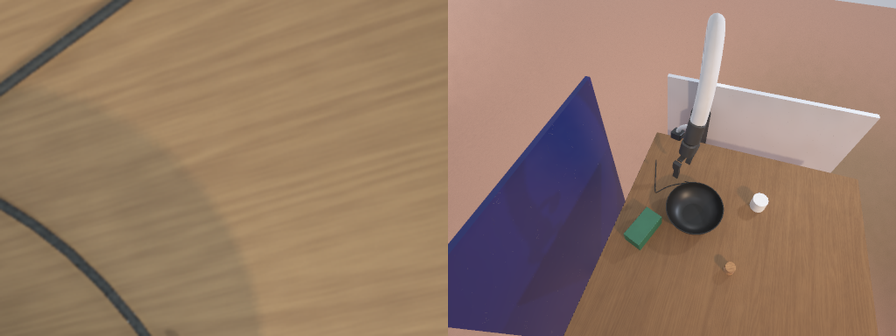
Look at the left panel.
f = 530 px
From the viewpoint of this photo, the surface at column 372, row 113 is 7 inches away.
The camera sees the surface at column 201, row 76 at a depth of 7 inches.
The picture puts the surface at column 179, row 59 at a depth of 7 inches.
